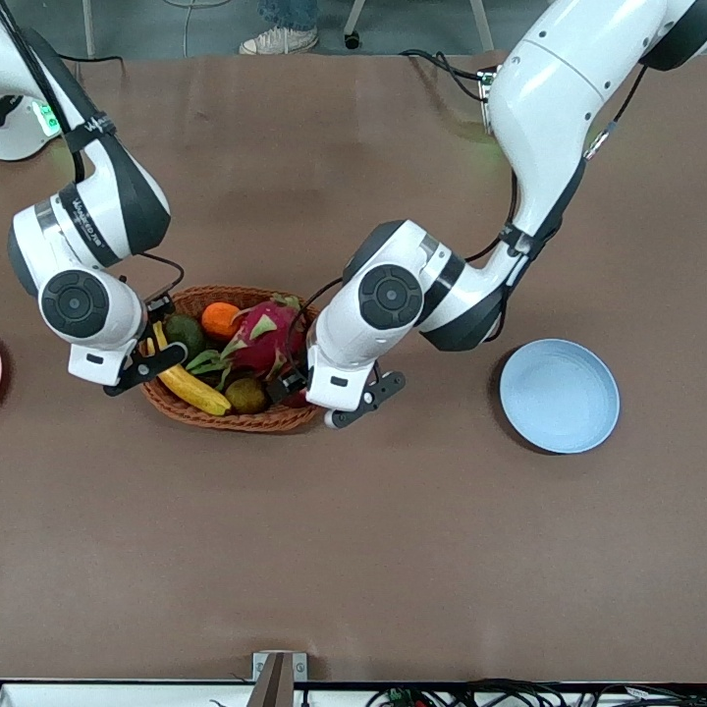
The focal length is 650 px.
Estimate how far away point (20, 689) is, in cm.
96.9
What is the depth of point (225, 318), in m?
1.072
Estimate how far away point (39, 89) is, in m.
0.653
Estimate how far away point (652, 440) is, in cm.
107.9
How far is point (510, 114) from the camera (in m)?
0.657
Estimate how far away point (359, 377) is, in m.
0.789
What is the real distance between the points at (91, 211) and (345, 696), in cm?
77.7
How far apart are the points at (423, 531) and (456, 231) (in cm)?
55.9
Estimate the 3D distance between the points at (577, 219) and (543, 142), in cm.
64.8
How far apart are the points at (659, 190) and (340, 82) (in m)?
0.661
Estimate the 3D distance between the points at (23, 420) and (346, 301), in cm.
68.0
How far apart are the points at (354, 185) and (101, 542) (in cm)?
79.7
